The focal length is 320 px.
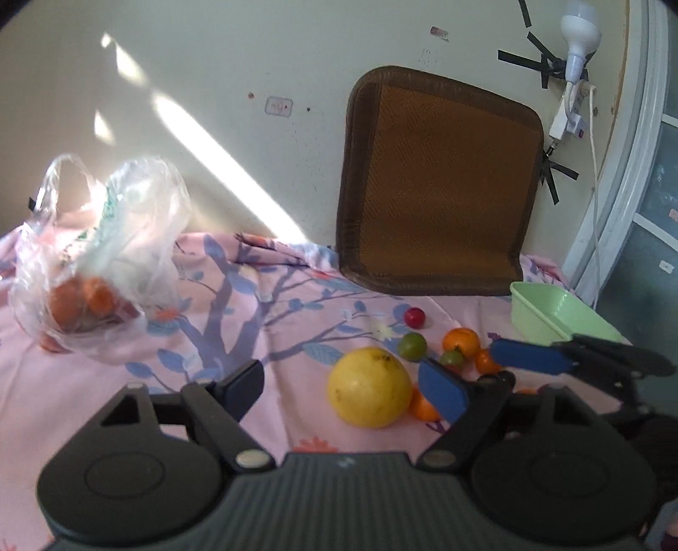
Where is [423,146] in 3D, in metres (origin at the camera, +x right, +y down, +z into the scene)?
(0.114, -0.213, 0.421)

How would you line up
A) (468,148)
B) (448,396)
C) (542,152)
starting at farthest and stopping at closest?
1. (542,152)
2. (468,148)
3. (448,396)

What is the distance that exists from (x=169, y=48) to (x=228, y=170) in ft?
0.647

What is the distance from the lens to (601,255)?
23.63 inches

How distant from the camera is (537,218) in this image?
583 mm

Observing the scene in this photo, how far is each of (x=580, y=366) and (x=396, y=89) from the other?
15.40 inches

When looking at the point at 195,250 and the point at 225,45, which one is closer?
the point at 225,45

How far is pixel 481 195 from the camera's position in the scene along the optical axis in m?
0.488

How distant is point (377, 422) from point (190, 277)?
28.1 cm

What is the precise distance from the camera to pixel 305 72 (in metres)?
0.333

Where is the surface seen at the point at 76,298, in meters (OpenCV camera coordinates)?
(-0.241, 0.006, 0.204)

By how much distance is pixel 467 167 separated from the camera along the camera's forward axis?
0.455 m

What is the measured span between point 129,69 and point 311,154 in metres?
0.289

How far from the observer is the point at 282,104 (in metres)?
0.351

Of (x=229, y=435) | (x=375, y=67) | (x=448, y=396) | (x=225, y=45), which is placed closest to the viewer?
(x=229, y=435)

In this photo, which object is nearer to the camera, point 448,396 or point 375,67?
point 448,396

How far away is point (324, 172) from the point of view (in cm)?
42.2

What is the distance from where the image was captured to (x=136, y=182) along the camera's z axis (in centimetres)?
28.1

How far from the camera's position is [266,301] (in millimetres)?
348

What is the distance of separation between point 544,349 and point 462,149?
37.2 centimetres

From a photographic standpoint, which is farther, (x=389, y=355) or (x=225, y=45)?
(x=225, y=45)

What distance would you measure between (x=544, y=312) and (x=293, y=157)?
18.70 inches

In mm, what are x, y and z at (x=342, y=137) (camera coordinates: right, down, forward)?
(-5, -212, 397)
